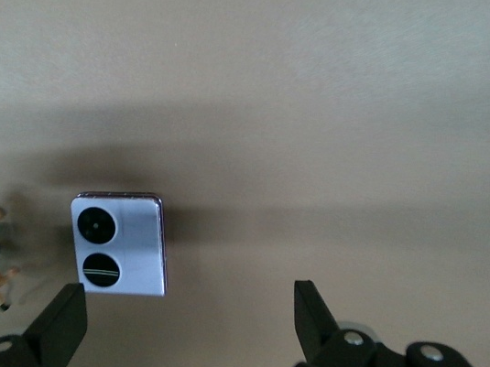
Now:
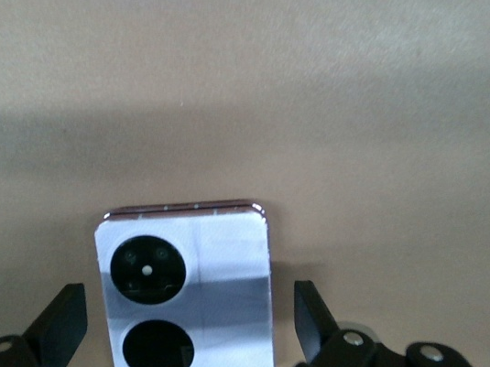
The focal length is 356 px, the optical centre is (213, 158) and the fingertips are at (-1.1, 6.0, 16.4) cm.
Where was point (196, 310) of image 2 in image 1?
[121, 249]
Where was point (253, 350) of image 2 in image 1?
[152, 275]
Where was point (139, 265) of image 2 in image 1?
[92, 223]
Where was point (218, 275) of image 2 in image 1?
[132, 231]
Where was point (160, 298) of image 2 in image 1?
[102, 241]
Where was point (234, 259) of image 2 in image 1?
[141, 224]
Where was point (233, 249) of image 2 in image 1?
[140, 218]
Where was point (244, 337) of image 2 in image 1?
[146, 267]
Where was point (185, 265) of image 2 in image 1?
[115, 224]
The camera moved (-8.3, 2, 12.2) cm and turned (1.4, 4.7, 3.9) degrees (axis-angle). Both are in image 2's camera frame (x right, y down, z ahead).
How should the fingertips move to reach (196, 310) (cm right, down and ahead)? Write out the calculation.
Same point in image 1: (121, 249)
Lens distortion: small
Corrected for the turn = (121, 249) rotated by (-1.4, -4.7, -3.9) degrees = (95, 268)
Parallax in x = 95 − 196 = -101 px
Pixels from centre = 95 − 213 = -118 px
Depth = (focal length × move right − pixels from centre × move ahead) ÷ parallax = (356 × (-8.3) − (-118) × 12.2) ÷ (-101) = (-2954.8 − (-1439.6)) ÷ (-101) = -1515.2 ÷ (-101) = 15.0 cm
Right of the camera = (x − centre x) × depth ÷ focal length = (196 − 213) × 15.0 ÷ 356 = -0.7 cm
Down from the camera = (y − centre y) × depth ÷ focal length = (310 − 158) × 15.0 ÷ 356 = 6.4 cm
Offset = (right, down, depth) − fingertips = (-0.7, 6.4, 15.0) − (-1.1, 6.0, 16.4) = (0.4, 0.4, -1.4) cm
Would the fingertips close on that exact spot? yes
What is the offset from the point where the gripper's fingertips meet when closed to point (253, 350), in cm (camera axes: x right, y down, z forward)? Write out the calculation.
Same point in image 1: (152, 275)
Lens distortion: small
Corrected for the turn = (152, 275) rotated by (-1.4, -4.7, -3.9) degrees = (129, 292)
Parallax in x = 129 − 253 = -124 px
Pixels from centre = 129 − 213 = -84 px
Depth = (focal length × move right − pixels from centre × move ahead) ÷ parallax = (356 × (-8.3) − (-84) × 12.2) ÷ (-124) = (-2954.8 − (-1024.8)) ÷ (-124) = -1930 ÷ (-124) = 15.6 cm
Right of the camera = (x − centre x) × depth ÷ focal length = (253 − 213) × 15.6 ÷ 356 = 1.8 cm
Down from the camera = (y − centre y) × depth ÷ focal length = (350 − 158) × 15.6 ÷ 356 = 8.4 cm
Offset = (right, down, depth) − fingertips = (1.8, 8.4, 15.6) − (-1.1, 6.0, 16.4) = (2.9, 2.4, -0.8) cm
Would the fingertips close on that exact spot? no
